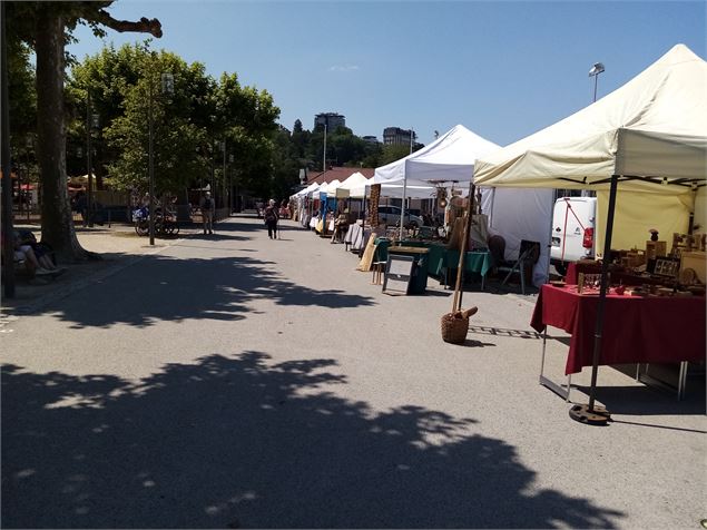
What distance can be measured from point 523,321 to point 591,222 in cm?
585

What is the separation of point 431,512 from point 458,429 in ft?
4.31

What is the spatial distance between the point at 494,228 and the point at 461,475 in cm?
1235

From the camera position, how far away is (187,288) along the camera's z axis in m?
11.0

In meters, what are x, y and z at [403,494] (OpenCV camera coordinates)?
(0.30, 1.39, 3.50)

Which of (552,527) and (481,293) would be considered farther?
(481,293)

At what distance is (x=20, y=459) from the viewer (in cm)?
376

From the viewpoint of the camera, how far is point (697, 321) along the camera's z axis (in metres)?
5.45

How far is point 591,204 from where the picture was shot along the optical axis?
13.9 m

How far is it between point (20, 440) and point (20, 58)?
15055 millimetres

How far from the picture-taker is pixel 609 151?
15.9 feet

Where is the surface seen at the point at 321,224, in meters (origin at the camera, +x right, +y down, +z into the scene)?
(-1.71, -2.15, 30.59)

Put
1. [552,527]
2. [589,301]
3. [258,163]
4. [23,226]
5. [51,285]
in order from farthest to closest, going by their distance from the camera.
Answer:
[258,163] → [23,226] → [51,285] → [589,301] → [552,527]

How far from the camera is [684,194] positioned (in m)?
8.66

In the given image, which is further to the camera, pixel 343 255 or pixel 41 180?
pixel 343 255

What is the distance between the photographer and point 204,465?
3.79 m

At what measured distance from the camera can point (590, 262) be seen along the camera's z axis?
7.85 metres

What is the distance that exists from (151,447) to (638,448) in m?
3.61

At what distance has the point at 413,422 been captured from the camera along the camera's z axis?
4668mm

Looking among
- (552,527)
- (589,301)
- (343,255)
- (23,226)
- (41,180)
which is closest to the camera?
(552,527)

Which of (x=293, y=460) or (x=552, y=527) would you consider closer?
(x=552, y=527)

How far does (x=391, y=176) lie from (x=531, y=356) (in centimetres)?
815

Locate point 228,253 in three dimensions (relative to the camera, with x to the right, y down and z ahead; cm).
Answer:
(-403, -38, 1870)
